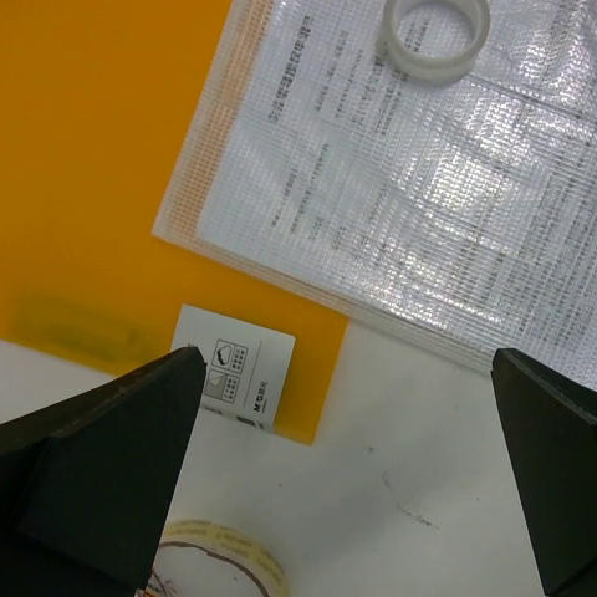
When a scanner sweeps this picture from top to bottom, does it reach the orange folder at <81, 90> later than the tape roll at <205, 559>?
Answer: no
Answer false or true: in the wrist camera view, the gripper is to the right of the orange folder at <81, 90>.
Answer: true
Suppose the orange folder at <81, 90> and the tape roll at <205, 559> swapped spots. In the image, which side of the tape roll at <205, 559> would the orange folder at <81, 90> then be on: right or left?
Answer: right
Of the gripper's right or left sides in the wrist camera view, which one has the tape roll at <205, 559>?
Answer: left
